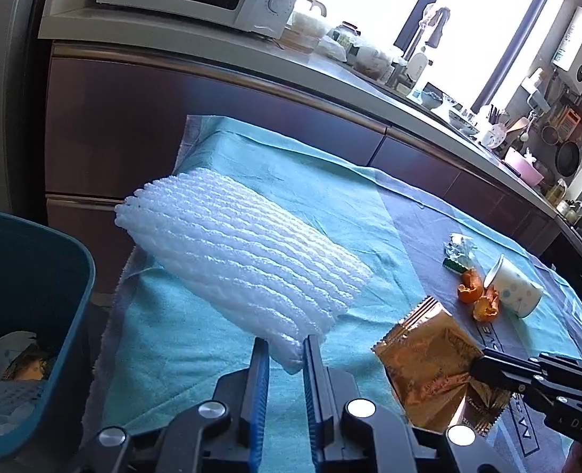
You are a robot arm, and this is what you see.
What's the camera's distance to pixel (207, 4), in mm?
About 564 millimetres.
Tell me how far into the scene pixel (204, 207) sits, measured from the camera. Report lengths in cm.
About 14.5 centimetres.
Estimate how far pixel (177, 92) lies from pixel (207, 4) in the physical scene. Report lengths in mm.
About 256 millimetres.
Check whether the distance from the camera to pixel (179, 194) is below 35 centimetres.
Yep.
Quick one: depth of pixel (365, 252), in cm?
About 29.9 centimetres.
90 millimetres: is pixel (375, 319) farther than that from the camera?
Yep.
